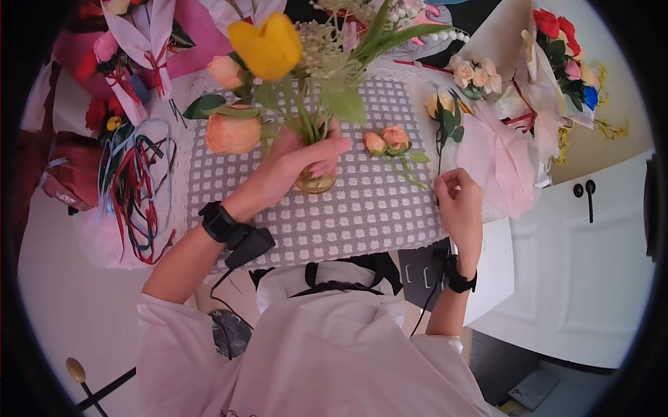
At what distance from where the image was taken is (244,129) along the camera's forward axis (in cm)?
14.1

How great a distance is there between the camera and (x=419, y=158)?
31.6cm

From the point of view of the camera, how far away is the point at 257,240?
0.801 ft

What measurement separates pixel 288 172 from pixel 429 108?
32.7 centimetres

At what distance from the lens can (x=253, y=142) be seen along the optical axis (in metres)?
0.156

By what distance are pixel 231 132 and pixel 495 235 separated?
3.296 feet

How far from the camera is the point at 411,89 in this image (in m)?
0.375

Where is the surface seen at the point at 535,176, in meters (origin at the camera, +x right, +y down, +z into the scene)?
(0.579, -0.092, 0.405)

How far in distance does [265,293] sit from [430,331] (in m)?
0.420

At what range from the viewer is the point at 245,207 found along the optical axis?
8.82 inches

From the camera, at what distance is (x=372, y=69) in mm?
375

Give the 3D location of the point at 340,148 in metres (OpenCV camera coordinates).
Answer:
(0.006, -0.060, 0.208)

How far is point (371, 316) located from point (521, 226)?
2.665 feet

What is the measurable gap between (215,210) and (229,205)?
0.019m

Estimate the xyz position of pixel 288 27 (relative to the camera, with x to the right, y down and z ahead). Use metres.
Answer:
(-0.025, -0.100, 0.084)

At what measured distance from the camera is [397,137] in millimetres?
307

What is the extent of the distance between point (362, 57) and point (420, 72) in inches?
14.46

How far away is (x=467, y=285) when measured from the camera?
0.285m

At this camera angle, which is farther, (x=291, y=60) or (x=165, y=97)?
(x=165, y=97)
